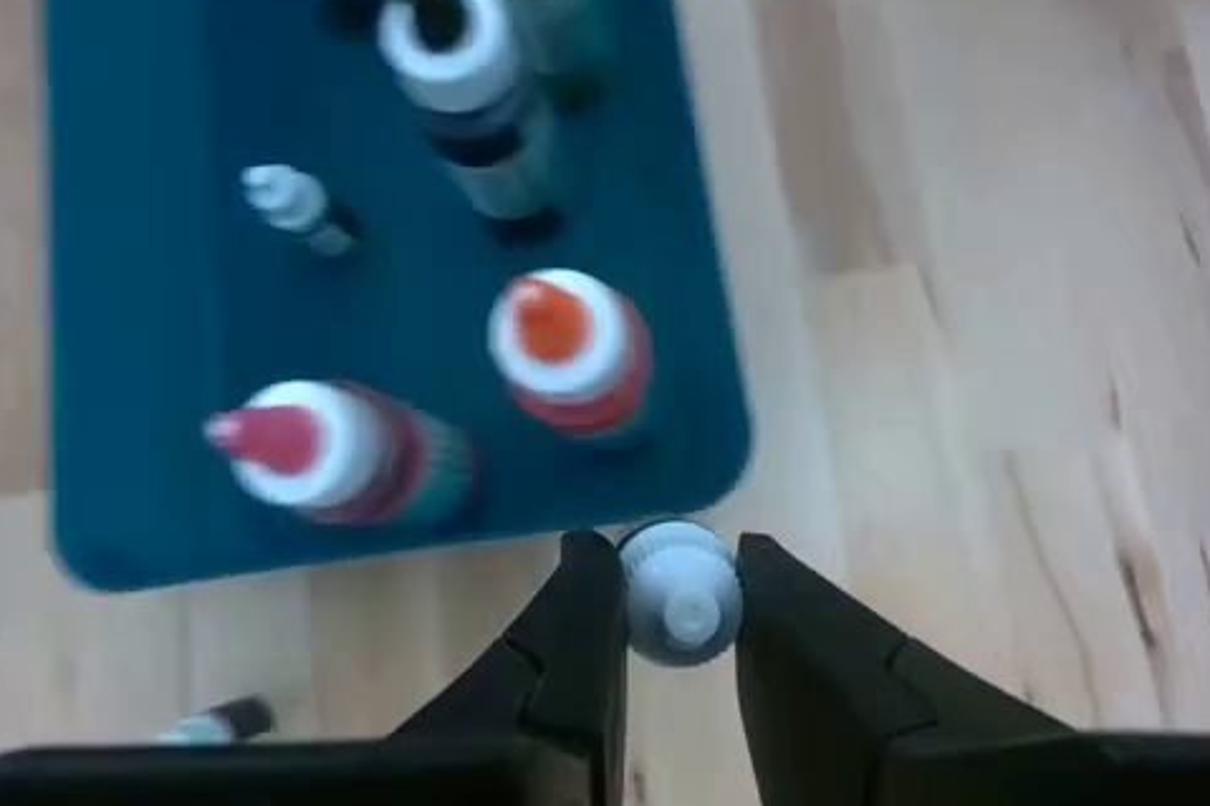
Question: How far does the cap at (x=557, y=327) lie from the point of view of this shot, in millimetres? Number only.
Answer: 166

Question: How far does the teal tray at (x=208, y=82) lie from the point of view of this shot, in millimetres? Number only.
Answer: 305

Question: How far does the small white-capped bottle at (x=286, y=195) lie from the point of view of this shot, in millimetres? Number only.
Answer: 246

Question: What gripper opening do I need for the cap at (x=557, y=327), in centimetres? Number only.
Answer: 3.0

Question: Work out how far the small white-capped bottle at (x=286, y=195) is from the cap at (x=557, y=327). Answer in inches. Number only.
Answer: 5.0

